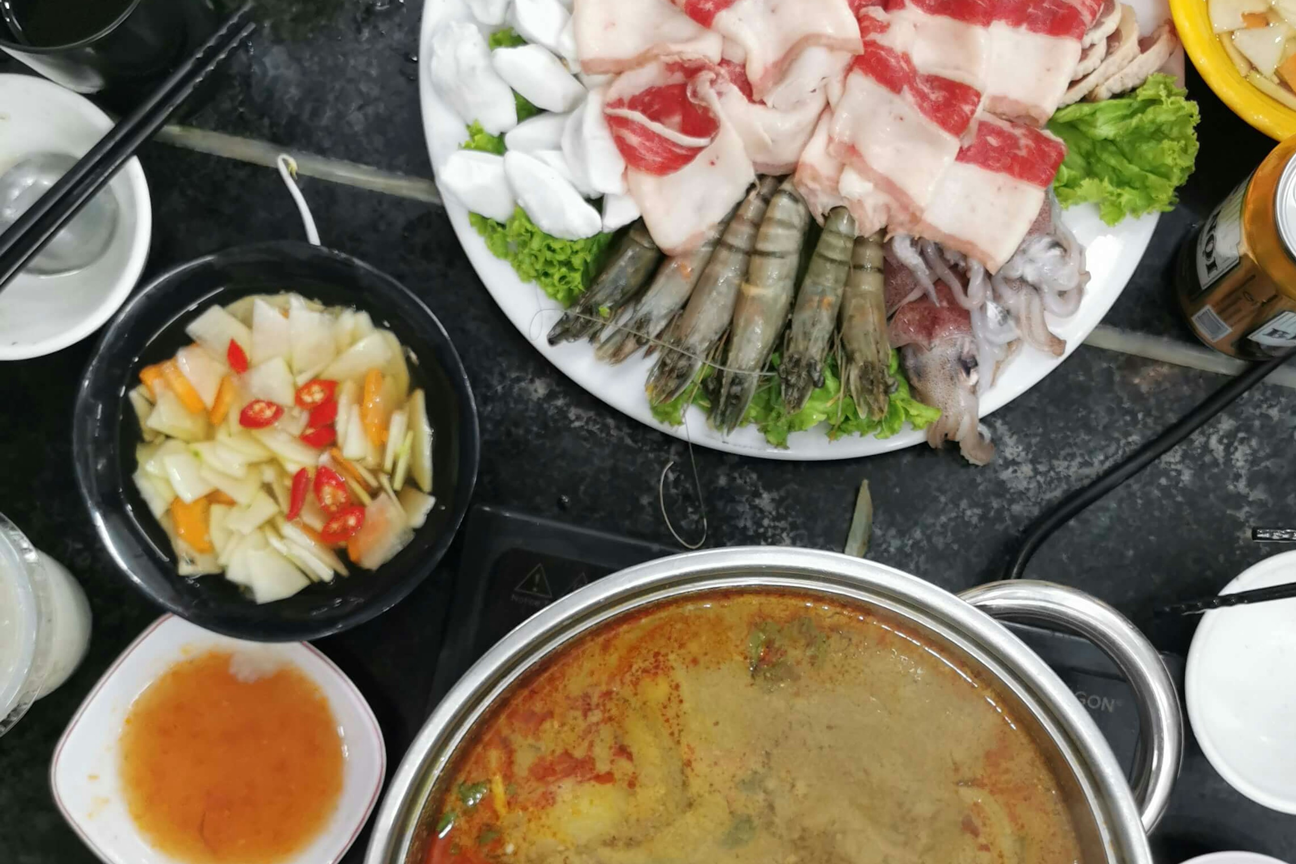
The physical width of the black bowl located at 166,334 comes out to 16 centimeters.
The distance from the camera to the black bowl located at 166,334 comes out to 61 centimeters.
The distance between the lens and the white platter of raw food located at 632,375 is 63 centimeters.
